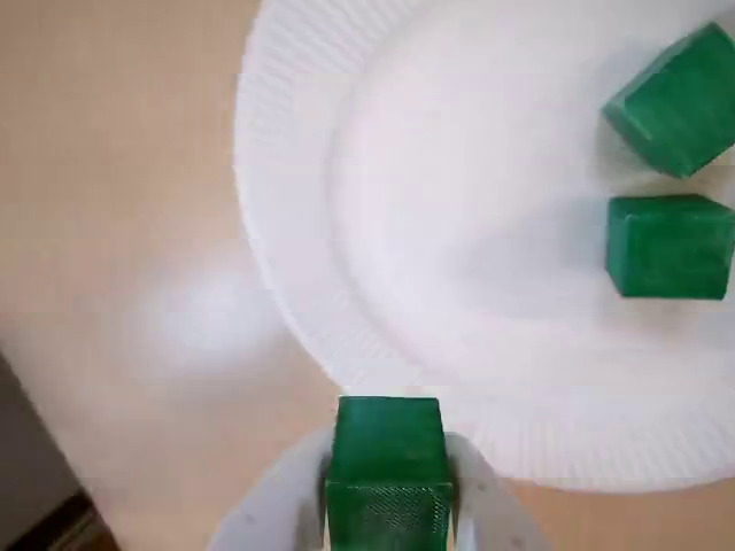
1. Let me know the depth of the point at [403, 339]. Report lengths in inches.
Its depth is about 5.5 in.
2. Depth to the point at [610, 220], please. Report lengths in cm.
I'd estimate 10.4 cm.
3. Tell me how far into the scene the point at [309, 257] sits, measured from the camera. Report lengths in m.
0.136 m, roughly.
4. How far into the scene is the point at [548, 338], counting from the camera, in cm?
12.4 cm.
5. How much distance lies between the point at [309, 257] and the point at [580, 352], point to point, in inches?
Straight line: 3.6 in.
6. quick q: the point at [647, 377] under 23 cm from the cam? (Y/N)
Y
